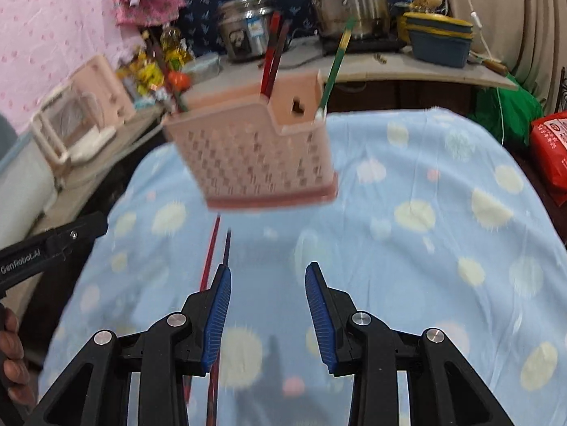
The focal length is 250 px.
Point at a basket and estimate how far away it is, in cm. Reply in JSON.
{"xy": [251, 151], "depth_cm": 27.0}
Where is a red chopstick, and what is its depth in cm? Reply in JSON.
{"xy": [274, 28], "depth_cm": 21.7}
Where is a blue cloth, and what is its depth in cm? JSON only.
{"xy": [436, 232], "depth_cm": 22.4}
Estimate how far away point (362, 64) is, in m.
0.57
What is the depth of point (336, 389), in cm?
16.3
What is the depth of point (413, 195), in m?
0.27
